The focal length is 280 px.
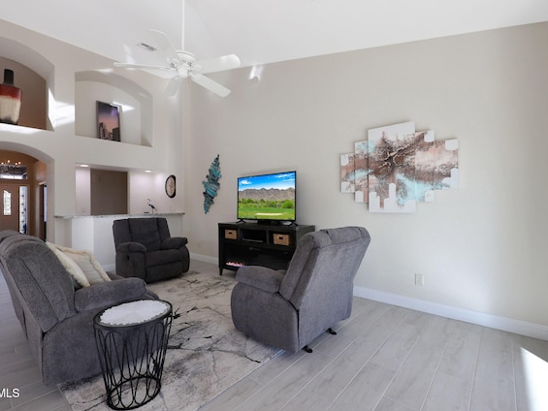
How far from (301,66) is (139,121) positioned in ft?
13.6

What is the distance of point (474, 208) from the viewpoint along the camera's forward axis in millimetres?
2896

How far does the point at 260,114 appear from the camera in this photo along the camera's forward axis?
15.1 feet

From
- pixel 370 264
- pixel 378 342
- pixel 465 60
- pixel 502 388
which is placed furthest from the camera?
pixel 370 264

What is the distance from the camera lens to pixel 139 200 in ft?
21.3

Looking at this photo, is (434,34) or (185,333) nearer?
(185,333)

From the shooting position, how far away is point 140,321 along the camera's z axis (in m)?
1.54

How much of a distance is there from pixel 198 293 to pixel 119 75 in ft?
15.0

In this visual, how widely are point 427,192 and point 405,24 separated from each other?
1776 mm

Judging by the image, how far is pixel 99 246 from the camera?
4.65 metres

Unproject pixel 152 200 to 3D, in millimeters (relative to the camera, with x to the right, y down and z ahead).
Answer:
(-2933, -127, 6556)

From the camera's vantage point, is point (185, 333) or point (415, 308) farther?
point (415, 308)

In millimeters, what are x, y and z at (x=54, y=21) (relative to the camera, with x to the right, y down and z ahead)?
(-3424, -2864, 4159)

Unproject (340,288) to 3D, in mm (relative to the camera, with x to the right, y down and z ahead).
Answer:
(596, 749, 2548)

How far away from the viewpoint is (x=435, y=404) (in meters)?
1.72

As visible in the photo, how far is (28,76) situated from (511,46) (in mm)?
8768

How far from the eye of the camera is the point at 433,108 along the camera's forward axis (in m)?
3.09

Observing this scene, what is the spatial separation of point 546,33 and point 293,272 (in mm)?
3070

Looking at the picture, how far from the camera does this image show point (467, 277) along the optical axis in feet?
9.64

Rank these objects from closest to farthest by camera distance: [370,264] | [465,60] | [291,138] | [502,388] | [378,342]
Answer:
[502,388]
[378,342]
[465,60]
[370,264]
[291,138]

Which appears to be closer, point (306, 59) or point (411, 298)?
point (411, 298)

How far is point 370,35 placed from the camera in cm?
326

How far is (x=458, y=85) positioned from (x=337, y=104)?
132 centimetres
